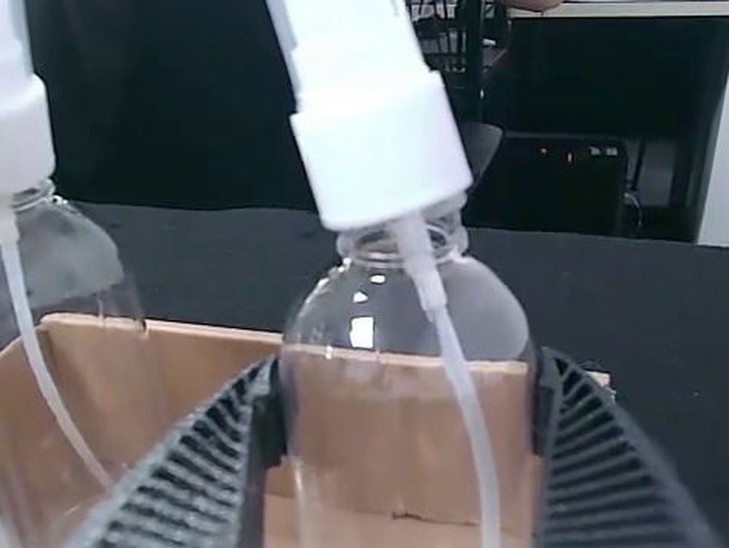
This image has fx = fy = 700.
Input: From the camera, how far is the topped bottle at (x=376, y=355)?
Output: 11.4 cm or so.
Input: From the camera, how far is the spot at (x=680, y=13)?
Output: 151.5 cm or so.
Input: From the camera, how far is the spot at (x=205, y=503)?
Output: 9.5 cm or so.
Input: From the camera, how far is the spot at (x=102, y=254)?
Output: 14.8 cm or so.
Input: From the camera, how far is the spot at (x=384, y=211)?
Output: 10.8 cm or so.
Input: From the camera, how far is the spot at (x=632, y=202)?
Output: 198.4 cm or so.
